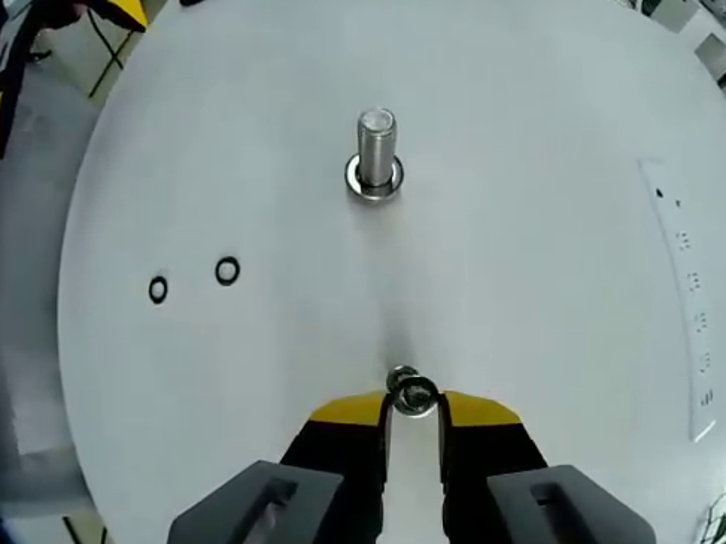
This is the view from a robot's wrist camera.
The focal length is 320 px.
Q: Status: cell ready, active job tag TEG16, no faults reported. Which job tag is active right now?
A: The active job tag is TEG16.
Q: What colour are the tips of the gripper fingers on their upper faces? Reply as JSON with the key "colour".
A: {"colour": "yellow"}
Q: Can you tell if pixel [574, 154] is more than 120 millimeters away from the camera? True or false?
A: True
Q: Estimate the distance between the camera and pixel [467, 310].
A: 178 millimeters
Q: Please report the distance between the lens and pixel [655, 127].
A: 213 millimeters
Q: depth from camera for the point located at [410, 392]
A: 121 millimeters
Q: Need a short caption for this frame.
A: Gripper over metal parts on a pale table
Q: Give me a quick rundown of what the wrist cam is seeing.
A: The camera looks down on a pale tabletop with a silver bolt-like part standing upright and two small black rings off to the left. Black and yellow gripper fingers at the bottom are closed around or right over another small metal part. A white strip with dark markings lies along the right side.
